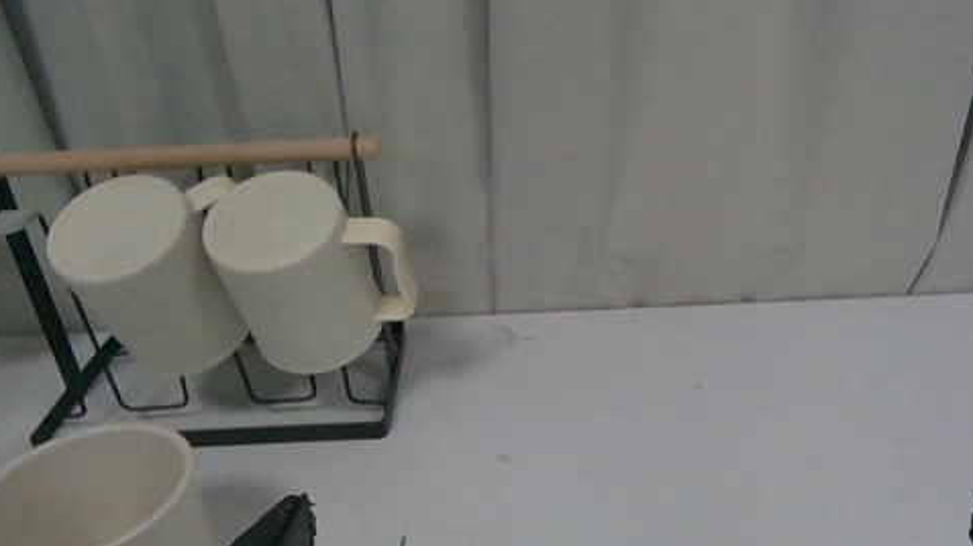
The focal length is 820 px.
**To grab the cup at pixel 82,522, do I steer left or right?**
Confirmed: left.

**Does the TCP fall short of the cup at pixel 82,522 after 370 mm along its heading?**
No.

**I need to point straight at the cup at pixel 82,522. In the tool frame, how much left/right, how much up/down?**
It's 241 mm to the left and 222 mm down.

